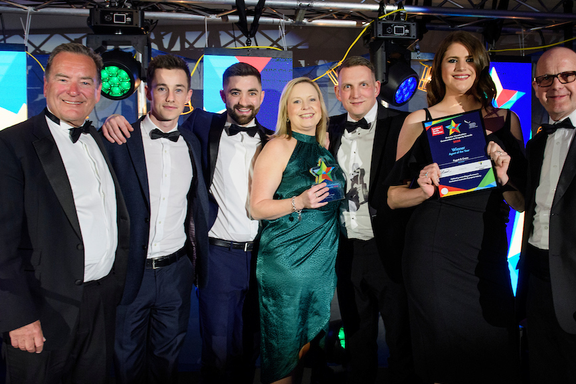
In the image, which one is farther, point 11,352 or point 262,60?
point 262,60

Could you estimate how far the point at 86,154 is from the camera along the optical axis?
240 centimetres

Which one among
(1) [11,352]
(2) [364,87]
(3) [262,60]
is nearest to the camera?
(1) [11,352]

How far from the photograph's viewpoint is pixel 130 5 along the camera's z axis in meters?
4.11

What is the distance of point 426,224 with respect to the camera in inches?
89.8

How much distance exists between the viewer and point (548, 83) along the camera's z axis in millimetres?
2148

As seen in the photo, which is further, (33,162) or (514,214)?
(514,214)

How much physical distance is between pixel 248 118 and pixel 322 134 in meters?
0.60

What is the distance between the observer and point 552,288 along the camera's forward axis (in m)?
2.04

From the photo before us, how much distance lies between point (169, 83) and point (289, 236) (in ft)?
3.70

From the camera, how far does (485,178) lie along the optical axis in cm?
213

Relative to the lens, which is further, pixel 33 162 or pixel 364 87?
pixel 364 87

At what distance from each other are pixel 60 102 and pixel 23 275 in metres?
0.82

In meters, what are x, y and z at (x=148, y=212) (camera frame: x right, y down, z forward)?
(-0.77, 0.11, 2.68)

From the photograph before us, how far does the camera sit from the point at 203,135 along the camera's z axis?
9.91ft

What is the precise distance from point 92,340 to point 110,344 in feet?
0.42

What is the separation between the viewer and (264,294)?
2.53m

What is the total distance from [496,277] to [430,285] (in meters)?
0.31

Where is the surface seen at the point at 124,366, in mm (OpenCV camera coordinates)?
(-912, 980, 2725)

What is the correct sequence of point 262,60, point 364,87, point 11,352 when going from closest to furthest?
point 11,352 < point 364,87 < point 262,60

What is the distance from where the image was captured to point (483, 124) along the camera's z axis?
7.14ft

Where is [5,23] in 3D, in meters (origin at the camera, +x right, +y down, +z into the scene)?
(-2.87, -1.72, 5.03)

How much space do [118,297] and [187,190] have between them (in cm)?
69
